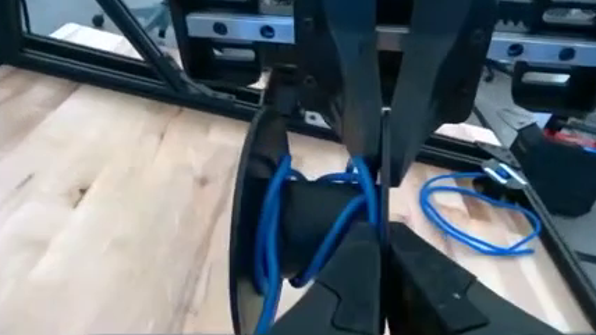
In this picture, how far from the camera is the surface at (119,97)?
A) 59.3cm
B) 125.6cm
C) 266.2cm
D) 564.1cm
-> A
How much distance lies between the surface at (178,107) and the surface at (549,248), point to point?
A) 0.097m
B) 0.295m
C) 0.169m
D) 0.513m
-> D
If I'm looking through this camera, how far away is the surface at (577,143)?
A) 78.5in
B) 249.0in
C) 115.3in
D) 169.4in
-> A
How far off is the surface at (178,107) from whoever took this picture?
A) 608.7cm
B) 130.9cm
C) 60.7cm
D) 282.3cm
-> C
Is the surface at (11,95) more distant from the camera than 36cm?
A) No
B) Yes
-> B
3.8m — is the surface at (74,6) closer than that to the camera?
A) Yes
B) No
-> A
